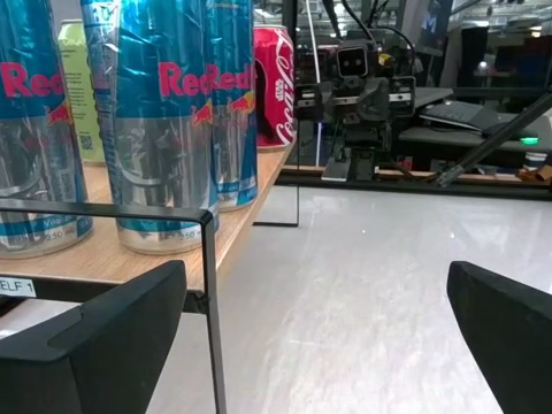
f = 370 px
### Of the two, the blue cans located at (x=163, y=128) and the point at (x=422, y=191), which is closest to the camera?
the blue cans located at (x=163, y=128)

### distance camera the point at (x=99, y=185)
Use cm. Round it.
around 24 centimetres

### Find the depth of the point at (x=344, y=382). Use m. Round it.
around 0.29 metres

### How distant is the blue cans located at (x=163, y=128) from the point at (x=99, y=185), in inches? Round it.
around 4 inches

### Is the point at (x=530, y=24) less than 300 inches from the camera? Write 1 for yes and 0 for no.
1

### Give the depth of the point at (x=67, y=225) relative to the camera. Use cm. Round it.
around 18 centimetres

